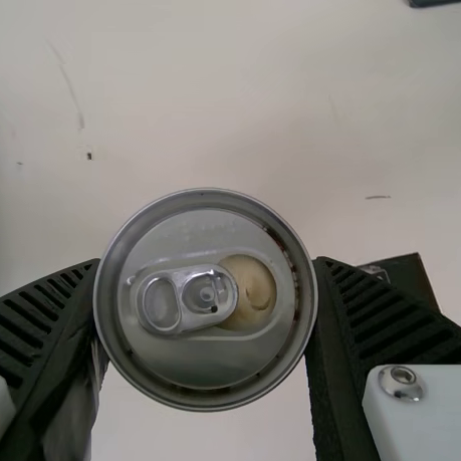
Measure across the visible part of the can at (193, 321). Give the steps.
Physical span ~ 5.7 cm
Endpoints: (155, 399), (255, 200)
Apparent span = sqrt((255 - 155)**2 + (399 - 200)**2) = 223 px
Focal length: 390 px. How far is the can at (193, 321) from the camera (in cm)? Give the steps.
Distance from the camera = focal length * physical span / apparent span = 390 * 5.7 / 223 = 10.0 cm
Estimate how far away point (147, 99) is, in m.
0.361
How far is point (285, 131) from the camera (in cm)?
36.4
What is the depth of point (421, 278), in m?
0.337
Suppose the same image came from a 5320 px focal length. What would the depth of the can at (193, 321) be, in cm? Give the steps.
Distance from the camera = focal length * physical span / apparent span = 5320 * 5.7 / 223 = 136.0 cm
